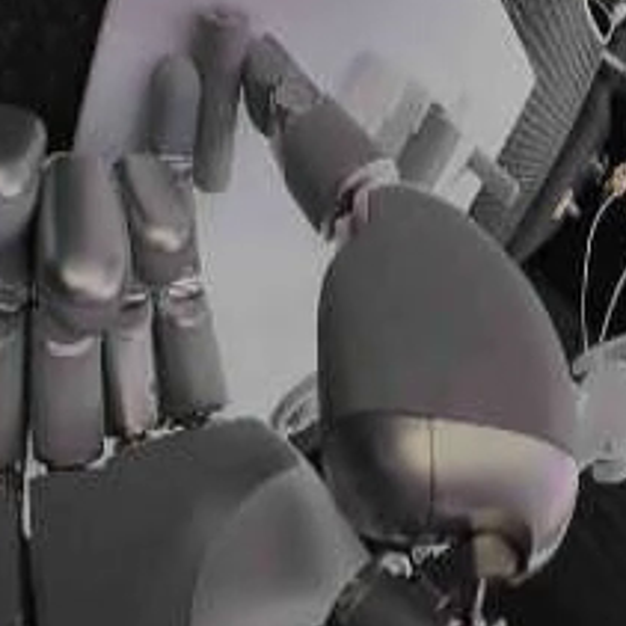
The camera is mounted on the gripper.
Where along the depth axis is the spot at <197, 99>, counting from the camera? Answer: 0.106 m
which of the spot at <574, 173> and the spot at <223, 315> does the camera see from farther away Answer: The spot at <574, 173>
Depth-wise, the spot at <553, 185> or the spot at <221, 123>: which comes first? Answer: The spot at <221, 123>
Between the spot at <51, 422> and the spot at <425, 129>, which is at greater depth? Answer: The spot at <425, 129>
